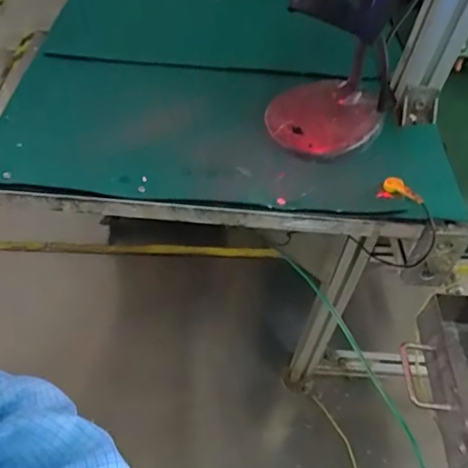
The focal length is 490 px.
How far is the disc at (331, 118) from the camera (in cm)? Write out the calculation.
Opposite edges: (265, 127), (377, 102)
Actual size ≈ 12.0 cm
Apparent size = √((377 − 265)² + (127 − 102)²) = 115 px
Distance from the camera = focal length × actual size / apparent size = 490 × 12.0 / 115 = 51.1 cm
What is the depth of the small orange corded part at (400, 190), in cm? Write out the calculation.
Opposite edges: (376, 195), (423, 202)
Actual size ≈ 4.3 cm
Apparent size = √((423 − 376)² + (202 − 195)²) = 48 px
Distance from the camera = focal length × actual size / apparent size = 490 × 4.3 / 48 = 43.9 cm
